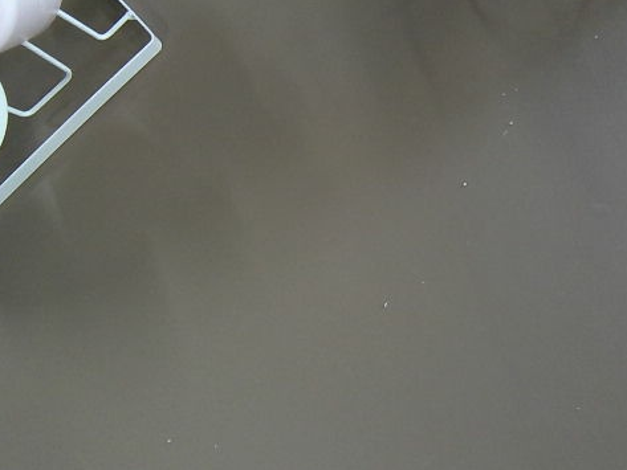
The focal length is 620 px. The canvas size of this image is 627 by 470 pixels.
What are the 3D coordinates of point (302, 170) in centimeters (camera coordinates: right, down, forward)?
(-0.7, -4.2, 40.0)

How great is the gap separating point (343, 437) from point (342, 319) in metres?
0.072

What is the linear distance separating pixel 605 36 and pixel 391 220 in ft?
0.583

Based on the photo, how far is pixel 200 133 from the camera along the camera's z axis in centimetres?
41.2

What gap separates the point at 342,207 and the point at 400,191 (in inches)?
1.52

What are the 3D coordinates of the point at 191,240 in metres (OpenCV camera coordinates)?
(-0.079, 0.003, 0.406)

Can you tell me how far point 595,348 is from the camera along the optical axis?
1.190 feet

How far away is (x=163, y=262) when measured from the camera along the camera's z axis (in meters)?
0.407

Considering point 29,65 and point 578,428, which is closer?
point 578,428

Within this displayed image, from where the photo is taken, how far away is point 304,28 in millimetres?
409

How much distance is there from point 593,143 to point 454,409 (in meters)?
0.185

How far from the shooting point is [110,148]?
1.377 ft

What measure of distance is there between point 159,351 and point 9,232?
13.2cm

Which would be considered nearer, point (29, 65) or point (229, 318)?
point (229, 318)

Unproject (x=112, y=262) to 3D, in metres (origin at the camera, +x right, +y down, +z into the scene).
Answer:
(-0.132, 0.018, 0.412)

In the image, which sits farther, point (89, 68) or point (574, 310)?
point (89, 68)

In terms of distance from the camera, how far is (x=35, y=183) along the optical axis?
425mm

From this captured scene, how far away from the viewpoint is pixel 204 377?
397 millimetres

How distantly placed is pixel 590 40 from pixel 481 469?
10.82 inches

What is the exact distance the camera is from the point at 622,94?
0.375 meters

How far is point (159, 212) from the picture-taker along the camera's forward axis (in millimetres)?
411
